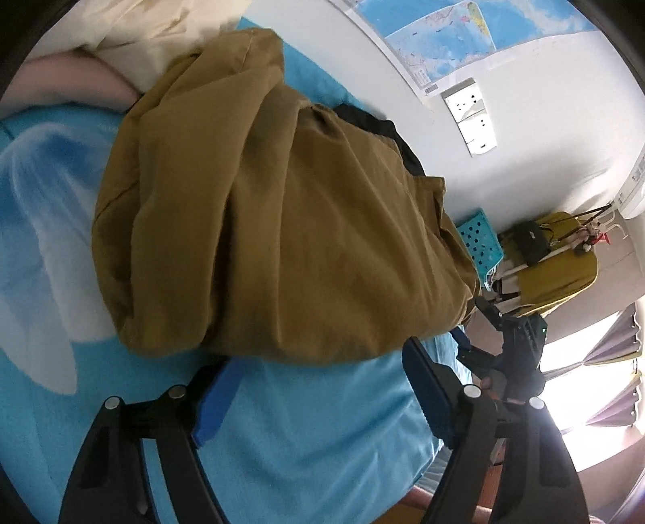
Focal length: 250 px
Q1. Tell me if the blue bed sheet at column 322, row 423 is farther away than the teal perforated basket at column 479, row 241.
A1. no

Q2. What margin of depth does the spot at pixel column 410, row 171 have over the spot at pixel column 415, row 354? I need it in cm. A rough figure will do. Reply in plain English.
A2. My estimate is 37 centimetres.

Q3. Does the spot at pixel column 394, row 85 or the spot at pixel column 159, row 406 sit farther from the camera? Reply in plain English.
A3. It would be the spot at pixel column 394, row 85.

Q4. Which is more close to camera, the spot at pixel column 354, row 410 or the spot at pixel column 310, row 426? Reply in plain English.
A4. Looks like the spot at pixel column 310, row 426.

Q5. what depth is the spot at pixel column 533, row 226 at
I need it in cm. A rough figure will do. Reply in plain English.
A5. I'd say 87 centimetres.

Q6. Not the pixel distance, the real one: how far is the teal perforated basket at column 479, row 241 from the blue bed sheet at column 322, row 423? I need it in cm. A rough figure will do. Reply in plain English.
A6. I get 91 centimetres.

Q7. Not the pixel distance, the real one: how far is the spot at pixel column 394, row 85 from the spot at pixel column 310, row 426? I need it in cm. A rough figure will do. Reply in plain English.
A7. Estimated: 49 centimetres.

Q8. What is the Euclidean distance between the spot at pixel column 159, row 406 and the spot at pixel column 410, row 171? I need it in cm. A rough figure will do. Reply in plain English.
A8. It comes to 54 centimetres.

